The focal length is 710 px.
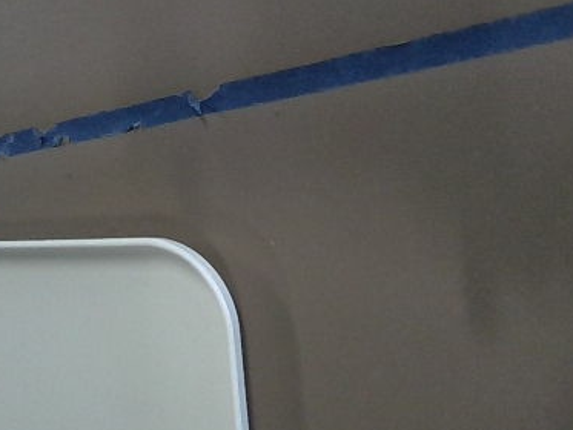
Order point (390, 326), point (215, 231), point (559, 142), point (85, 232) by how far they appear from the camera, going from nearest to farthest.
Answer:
point (559, 142) → point (390, 326) → point (215, 231) → point (85, 232)

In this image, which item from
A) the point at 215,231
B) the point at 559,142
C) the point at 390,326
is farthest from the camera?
the point at 215,231

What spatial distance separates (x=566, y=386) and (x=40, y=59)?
0.227 meters

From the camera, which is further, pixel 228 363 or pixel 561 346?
pixel 228 363

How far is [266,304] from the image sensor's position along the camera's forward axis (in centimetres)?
25.7

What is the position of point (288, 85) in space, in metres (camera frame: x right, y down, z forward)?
(0.001, -0.044, 0.241)

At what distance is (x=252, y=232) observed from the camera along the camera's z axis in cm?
25.5

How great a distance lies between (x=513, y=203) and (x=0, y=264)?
0.216 meters

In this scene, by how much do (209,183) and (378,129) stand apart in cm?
6.7

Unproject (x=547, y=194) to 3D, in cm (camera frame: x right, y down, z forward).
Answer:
(7.6, -0.6, 21.2)

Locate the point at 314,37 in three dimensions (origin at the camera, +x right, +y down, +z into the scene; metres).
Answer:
(0.009, -0.059, 0.234)

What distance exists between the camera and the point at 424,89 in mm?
222

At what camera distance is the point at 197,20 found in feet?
0.827

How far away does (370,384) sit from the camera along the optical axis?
0.804 feet

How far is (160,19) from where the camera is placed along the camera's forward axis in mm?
258

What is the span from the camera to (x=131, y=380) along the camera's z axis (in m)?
0.287

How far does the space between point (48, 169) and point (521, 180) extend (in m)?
0.186

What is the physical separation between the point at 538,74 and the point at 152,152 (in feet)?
0.457

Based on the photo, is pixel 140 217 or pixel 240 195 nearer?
pixel 240 195

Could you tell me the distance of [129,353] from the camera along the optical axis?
0.935ft

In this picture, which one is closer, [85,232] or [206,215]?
[206,215]

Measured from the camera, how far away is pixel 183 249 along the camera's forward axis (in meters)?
0.258

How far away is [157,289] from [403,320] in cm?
9.5
